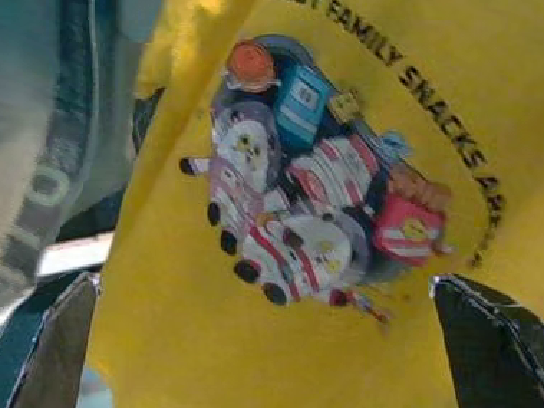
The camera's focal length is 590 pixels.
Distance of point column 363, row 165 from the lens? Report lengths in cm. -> 36.4 centimetres
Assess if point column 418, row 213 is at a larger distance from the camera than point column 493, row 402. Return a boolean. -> True
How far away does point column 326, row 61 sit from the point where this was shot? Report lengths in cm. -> 36.1 centimetres
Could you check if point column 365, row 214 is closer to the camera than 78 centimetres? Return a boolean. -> True
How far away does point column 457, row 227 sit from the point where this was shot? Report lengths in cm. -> 34.2 centimetres
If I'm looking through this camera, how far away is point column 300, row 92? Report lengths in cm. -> 37.7 centimetres
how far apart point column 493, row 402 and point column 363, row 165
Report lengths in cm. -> 27.6 centimetres
